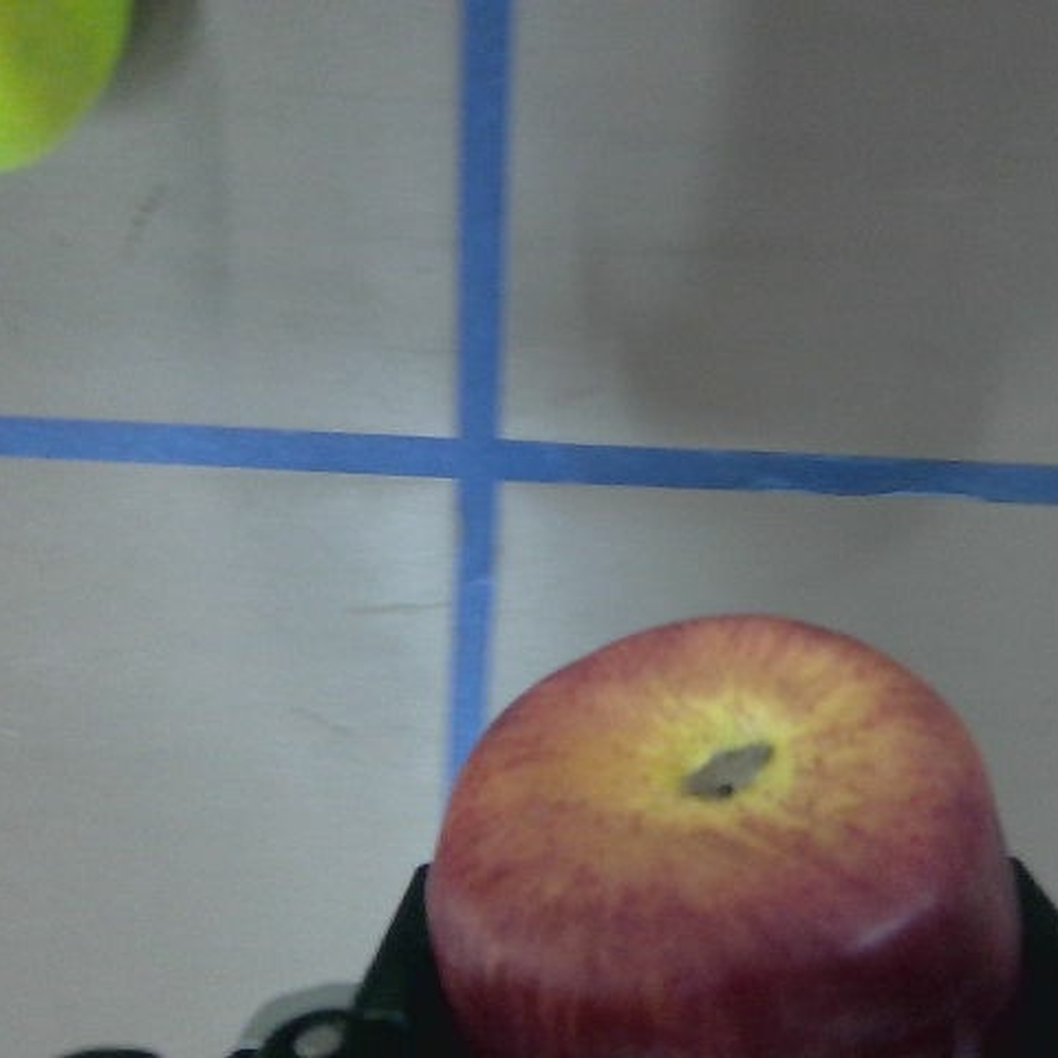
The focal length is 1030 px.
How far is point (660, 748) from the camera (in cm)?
14.1
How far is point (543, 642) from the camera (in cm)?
25.7
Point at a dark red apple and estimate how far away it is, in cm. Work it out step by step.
Position in the image: (724, 847)
Opposite edges: (441, 836), (1001, 836)
Span in the image = 1001 - 441 = 560 px
Physical span ≈ 7.4 cm
Distance from the camera = focal length × physical span / span in the image = 1030 × 7.4 / 560 = 13.6 cm
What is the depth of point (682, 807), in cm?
13.2
